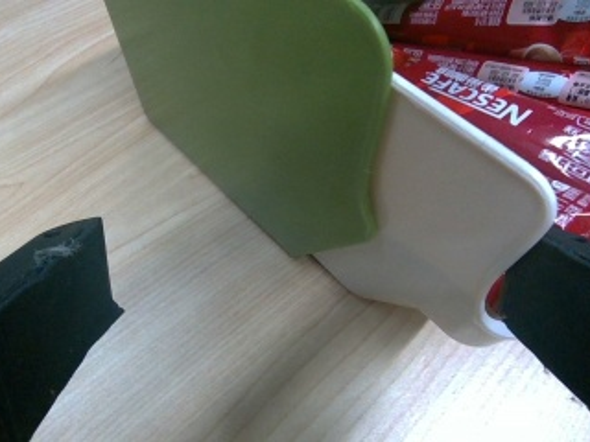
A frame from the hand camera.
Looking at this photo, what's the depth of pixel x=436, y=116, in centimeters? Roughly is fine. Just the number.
7

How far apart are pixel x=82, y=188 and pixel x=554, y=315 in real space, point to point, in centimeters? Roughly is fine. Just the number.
20

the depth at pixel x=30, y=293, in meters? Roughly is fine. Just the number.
0.06

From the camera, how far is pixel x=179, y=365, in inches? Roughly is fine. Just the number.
6

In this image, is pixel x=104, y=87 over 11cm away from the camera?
yes

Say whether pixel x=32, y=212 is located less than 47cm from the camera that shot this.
yes

